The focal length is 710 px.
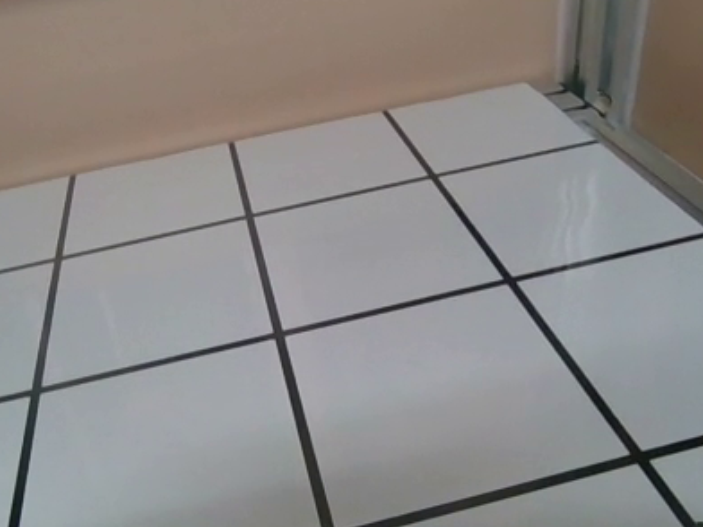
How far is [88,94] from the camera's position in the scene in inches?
17.45

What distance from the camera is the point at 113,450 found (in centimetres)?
24.5

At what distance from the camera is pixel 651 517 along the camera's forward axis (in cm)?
20.4

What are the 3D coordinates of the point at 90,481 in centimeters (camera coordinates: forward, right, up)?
(23.5, -9.0, -7.5)

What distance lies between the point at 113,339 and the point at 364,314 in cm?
10.7

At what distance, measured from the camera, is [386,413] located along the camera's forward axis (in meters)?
0.248

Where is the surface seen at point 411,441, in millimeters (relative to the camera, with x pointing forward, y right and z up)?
(236, 20, -60)

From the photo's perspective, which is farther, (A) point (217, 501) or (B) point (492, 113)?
(B) point (492, 113)

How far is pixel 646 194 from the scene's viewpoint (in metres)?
0.348

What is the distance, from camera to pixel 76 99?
1.451 ft

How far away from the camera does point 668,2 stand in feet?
1.448

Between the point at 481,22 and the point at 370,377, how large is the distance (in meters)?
0.316

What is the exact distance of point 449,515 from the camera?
210mm

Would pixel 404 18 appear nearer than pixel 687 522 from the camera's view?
No

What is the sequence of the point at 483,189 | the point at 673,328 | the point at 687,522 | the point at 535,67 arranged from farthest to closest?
the point at 535,67
the point at 483,189
the point at 673,328
the point at 687,522

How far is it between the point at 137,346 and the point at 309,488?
109 millimetres

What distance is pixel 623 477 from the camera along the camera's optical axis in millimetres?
216

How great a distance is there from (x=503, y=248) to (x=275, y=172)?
0.147m

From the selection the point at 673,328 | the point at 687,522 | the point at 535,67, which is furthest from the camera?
the point at 535,67

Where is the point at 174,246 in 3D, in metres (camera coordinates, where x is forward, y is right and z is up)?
(0.354, -0.089, 0.008)

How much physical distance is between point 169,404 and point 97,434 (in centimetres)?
2.8

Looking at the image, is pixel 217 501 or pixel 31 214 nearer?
pixel 217 501
